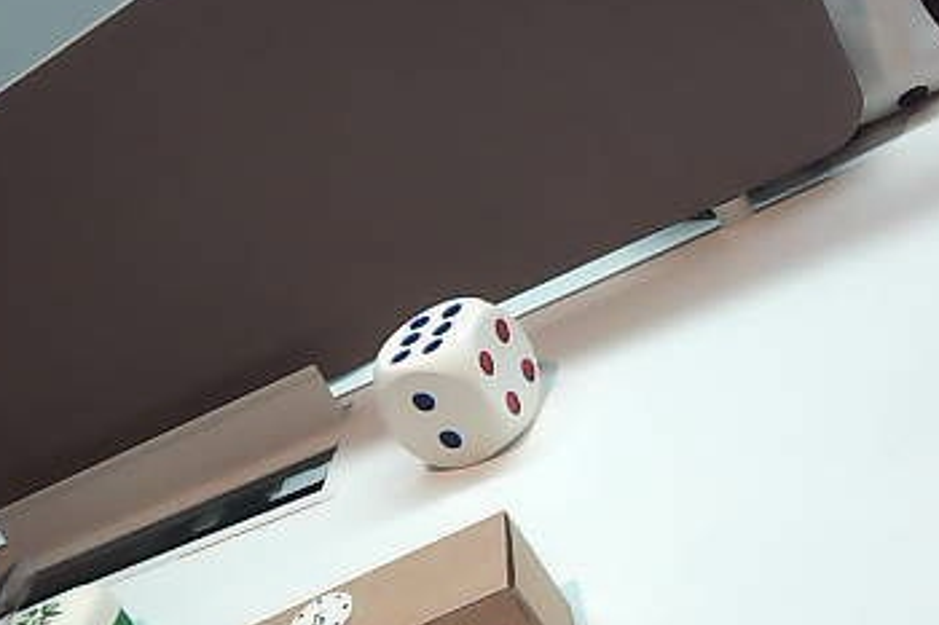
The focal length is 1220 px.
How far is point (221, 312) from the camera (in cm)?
96.1
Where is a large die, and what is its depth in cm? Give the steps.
Location: (460, 368)
Opposite edges: (384, 419), (531, 346)
Span in the image = √((531 - 384)² + (419 - 346)²) = 164 px
Real span ≈ 10.6 cm
Distance from the camera = focal length · real span / span in the image = 1220 · 10.6 / 164 = 78.9 cm
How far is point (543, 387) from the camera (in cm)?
81.0
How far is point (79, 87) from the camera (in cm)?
87.1
